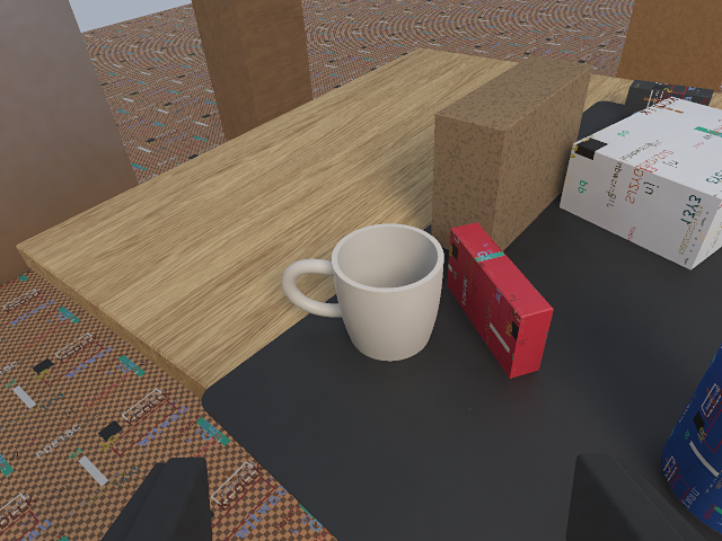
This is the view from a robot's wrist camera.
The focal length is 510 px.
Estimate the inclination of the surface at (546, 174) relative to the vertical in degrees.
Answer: 0
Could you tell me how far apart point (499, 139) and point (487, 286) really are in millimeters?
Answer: 105
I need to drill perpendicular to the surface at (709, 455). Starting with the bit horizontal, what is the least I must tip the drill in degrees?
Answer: 0
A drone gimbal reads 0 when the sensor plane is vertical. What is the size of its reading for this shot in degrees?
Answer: 39
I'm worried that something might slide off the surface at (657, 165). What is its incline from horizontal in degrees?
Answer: 0
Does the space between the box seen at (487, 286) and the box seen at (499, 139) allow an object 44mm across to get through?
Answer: no
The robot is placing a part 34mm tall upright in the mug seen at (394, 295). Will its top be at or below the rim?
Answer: yes
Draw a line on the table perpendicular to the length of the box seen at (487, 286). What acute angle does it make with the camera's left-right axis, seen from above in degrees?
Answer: 14
